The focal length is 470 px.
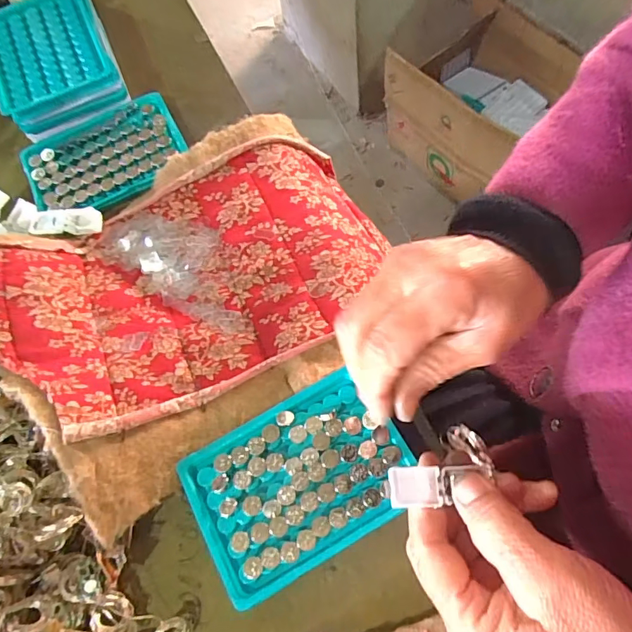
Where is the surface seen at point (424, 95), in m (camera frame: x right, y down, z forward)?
(0.232, -0.467, 1.010)

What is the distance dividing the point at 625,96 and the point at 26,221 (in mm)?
435

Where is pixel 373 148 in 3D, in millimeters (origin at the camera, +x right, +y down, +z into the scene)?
(159, -460, 1307)

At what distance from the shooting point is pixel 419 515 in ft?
0.75

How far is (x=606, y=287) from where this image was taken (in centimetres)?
27.8

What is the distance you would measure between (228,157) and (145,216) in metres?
0.08

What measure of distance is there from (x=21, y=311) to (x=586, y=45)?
3.416ft

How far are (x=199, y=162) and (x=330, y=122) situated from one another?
1074mm

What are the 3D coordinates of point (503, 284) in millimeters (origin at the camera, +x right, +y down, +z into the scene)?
(91, -15, 224)

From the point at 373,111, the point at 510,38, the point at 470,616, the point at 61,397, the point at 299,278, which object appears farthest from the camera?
the point at 373,111

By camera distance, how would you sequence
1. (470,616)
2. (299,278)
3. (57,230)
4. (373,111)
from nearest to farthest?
(470,616)
(299,278)
(57,230)
(373,111)

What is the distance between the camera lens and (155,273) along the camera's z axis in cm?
36.8

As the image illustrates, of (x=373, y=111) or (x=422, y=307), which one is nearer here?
(x=422, y=307)

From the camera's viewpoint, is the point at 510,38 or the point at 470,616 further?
the point at 510,38

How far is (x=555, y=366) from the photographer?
364 millimetres

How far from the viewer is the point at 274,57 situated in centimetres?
152.4

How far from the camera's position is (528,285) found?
229 millimetres

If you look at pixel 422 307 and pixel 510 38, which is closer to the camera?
pixel 422 307

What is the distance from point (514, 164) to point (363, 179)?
1027 mm

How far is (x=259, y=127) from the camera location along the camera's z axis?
0.41 meters

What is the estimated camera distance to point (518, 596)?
0.19 meters

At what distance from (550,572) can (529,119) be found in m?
1.16

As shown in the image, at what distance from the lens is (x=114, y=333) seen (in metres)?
0.34
